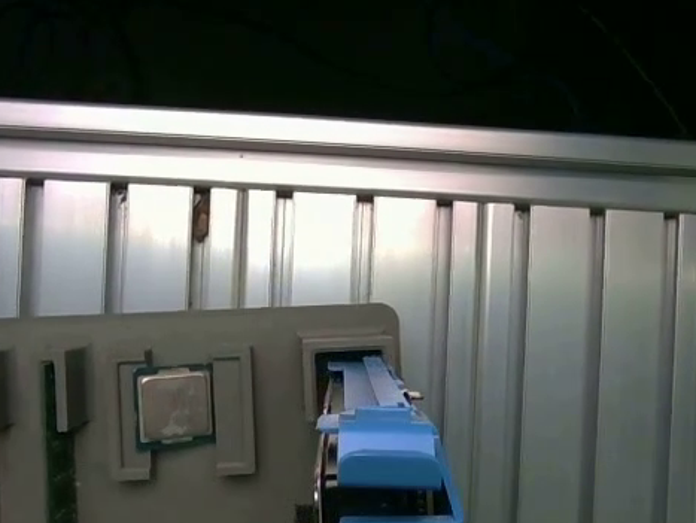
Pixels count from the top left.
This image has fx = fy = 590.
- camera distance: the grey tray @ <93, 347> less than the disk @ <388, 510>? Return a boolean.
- false
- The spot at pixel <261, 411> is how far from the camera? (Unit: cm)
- The spot at pixel <261, 411> sits about 27.5 cm away.
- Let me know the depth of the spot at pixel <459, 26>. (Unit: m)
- Roughly 1.128 m.
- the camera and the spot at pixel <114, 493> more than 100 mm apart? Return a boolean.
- true
